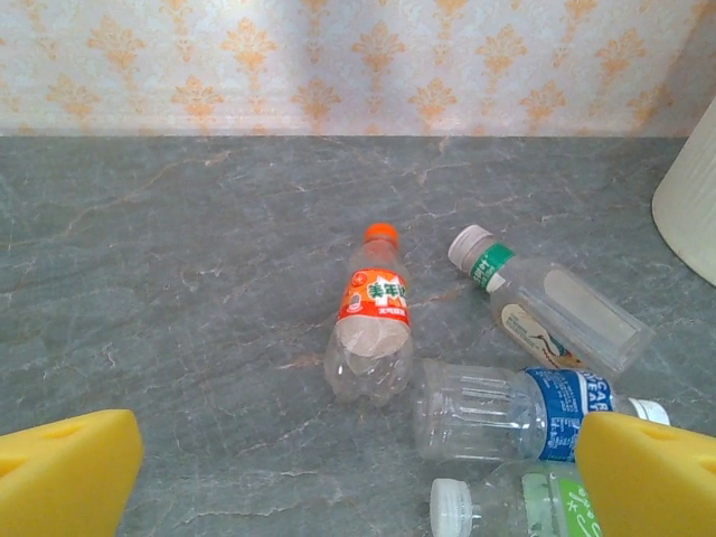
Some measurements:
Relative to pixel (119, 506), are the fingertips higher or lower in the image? higher
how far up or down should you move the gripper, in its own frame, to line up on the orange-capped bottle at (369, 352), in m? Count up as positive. -0.106
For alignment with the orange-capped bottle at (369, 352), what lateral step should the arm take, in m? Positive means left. -0.008
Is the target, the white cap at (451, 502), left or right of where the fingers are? right
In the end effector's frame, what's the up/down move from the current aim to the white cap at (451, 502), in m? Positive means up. -0.153
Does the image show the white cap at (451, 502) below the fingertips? yes
